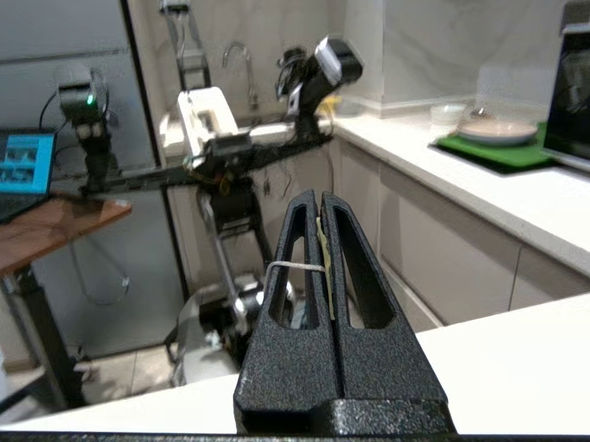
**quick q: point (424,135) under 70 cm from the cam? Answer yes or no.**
no

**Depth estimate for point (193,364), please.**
Looks like 132 cm.

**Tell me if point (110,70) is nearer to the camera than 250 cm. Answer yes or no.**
yes

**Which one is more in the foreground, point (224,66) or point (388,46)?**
Point (388,46) is in front.

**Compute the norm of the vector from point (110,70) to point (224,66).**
Straight line: 75 cm.

